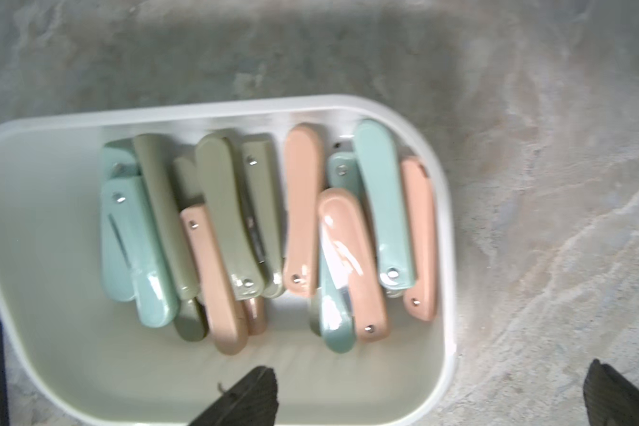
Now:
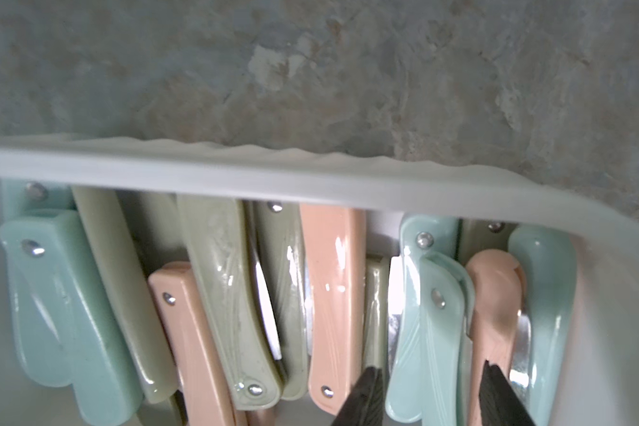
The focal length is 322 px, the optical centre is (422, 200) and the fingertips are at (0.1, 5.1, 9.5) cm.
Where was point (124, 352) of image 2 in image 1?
[166, 269]
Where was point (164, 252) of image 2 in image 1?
[189, 199]
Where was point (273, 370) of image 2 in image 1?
[259, 270]
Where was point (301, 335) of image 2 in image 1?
[276, 248]
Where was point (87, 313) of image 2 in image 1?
[145, 240]
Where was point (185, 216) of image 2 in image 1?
[201, 167]
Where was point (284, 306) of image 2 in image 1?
[263, 230]
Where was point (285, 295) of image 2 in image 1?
[263, 223]
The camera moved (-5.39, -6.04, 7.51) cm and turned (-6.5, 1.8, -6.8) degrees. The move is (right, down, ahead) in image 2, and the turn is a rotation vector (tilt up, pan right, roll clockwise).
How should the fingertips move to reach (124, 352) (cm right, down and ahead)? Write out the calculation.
In image 1: (166, 269)
Lens distortion: small
Corrected for the turn = (166, 269) rotated by (6.5, -1.8, 6.8) degrees = (148, 201)
Shift in y = 201 − 352 = -151 px
Pixels from centre = 201 − 200 = 1 px
Depth = (focal length × move down − pixels from centre × move ahead) / shift = (322 × (-6.04) − 1 × 7.51) / (-151) = (-1944.88 − 7.51) / (-151) = -1952.39 / (-151) = 12.9 cm
Right of the camera ≈ -12.0 cm
Down from the camera ≈ 5.7 cm
Offset = (right, down, depth) − fingertips = (-12.0, 5.7, 12.9) − (0.1, 5.1, 9.5) = (-12.1, 0.6, 3.4) cm
If I closed now, would that point be between the fingertips? no
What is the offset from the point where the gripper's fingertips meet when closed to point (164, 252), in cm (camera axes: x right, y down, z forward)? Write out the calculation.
In image 1: (189, 199)
Lens distortion: small
Corrected for the turn = (189, 199) rotated by (6.5, -1.8, 6.8) degrees = (174, 133)
Shift in y = 133 − 252 = -119 px
Pixels from centre = 133 − 200 = -67 px
Depth = (focal length × move down − pixels from centre × move ahead) / shift = (322 × (-6.04) − (-67) × 7.51) / (-119) = (-1944.88 − (-503.17)) / (-119) = -1441.71 / (-119) = 12.1 cm
Right of the camera ≈ -9.8 cm
Down from the camera ≈ 1.8 cm
Offset = (right, down, depth) − fingertips = (-9.8, 1.8, 12.1) − (0.1, 5.1, 9.5) = (-9.9, -3.3, 2.6) cm
If I closed now, would that point be between the fingertips? no
